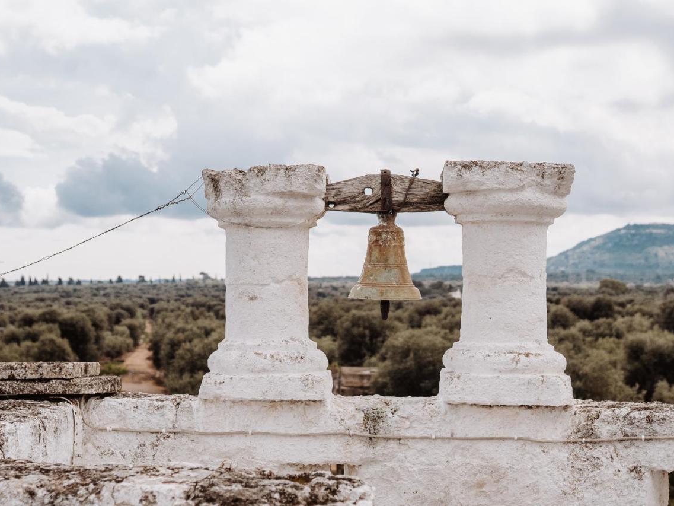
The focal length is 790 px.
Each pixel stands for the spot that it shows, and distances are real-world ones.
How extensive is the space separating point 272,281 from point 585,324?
750 inches

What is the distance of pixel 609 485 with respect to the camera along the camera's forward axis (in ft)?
12.7

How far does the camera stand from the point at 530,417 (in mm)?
3917

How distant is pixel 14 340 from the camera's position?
962 inches

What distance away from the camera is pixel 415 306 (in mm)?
26296

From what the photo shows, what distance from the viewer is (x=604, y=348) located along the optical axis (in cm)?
1776

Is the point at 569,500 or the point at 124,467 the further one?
the point at 569,500

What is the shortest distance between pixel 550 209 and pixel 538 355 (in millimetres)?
737

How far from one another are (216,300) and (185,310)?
6690 mm

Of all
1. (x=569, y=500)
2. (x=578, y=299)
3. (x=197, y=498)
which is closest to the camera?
(x=197, y=498)

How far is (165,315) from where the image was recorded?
3122 cm

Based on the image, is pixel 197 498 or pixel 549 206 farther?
pixel 549 206

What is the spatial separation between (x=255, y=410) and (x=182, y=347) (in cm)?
1653

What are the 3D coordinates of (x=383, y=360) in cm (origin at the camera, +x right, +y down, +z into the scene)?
(113, 263, 1927)

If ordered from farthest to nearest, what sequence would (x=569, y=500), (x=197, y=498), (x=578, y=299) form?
(x=578, y=299) → (x=569, y=500) → (x=197, y=498)

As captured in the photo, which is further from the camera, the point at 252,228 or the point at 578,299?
the point at 578,299

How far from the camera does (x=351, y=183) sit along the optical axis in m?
4.17

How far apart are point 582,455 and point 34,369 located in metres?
2.87

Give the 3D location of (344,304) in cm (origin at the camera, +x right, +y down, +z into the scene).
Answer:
(25, 180, 2780)

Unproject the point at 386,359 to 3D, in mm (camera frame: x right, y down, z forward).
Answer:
(1184, 2566, 18892)

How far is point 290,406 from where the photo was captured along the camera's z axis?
400 centimetres

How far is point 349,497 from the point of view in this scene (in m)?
2.34

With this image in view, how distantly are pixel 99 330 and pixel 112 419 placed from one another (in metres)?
23.5
